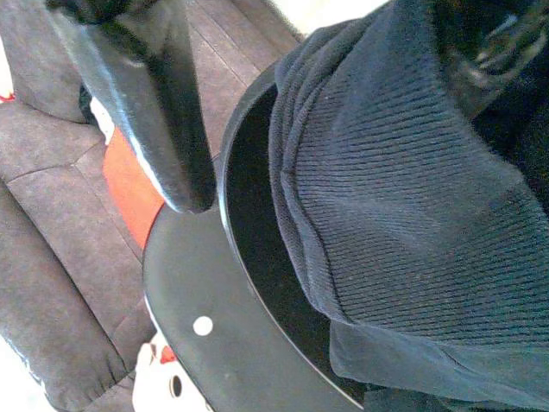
Query: Report the depth difference of the point at [173, 248] with respect to the point at [486, 267]. Report lengths in millimetres. Answer in a sentence.
Result: That's about 304mm.
Query: Tell me if the point at [375, 174] is nearer to the camera than 90mm. (Y/N)
Result: Y
Query: Give me the range from the camera to the point at [209, 261]. Report lengths in millimetres. Answer in a sentence.
Result: That's 362mm.
Query: Determine whether the point at [489, 343] is located at a distance greater than 30mm from the camera. (Y/N)
Result: Y
Query: What's the distance from my viewpoint to the point at [470, 316]? Report lengths in millimetres. Tell me briefly.
Result: 74mm from the camera.
Query: What distance is the point at [121, 387] from the camera at? Report lengths in millimetres. Tell me briefly.
Result: Close to 796mm.
